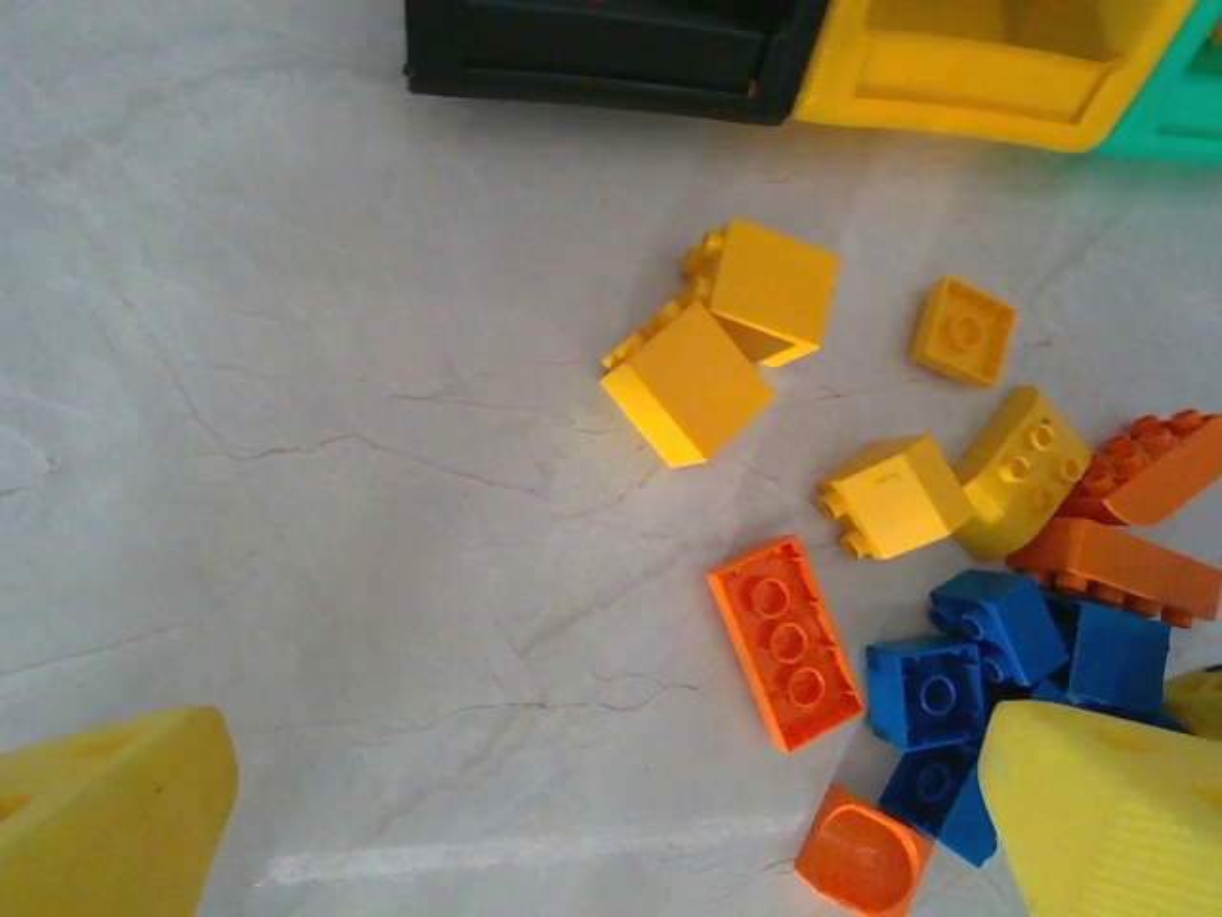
Which is horizontally closer to the left edge of the image, the orange brick at pixel x=1159, y=463 or the orange lego at pixel x=770, y=600? -> the orange lego
From the camera's view, does putting your hand on the right side of the orange brick at pixel x=1159, y=463 and pushing move the orange brick at pixel x=1159, y=463 toward the orange lego at pixel x=770, y=600? -> yes
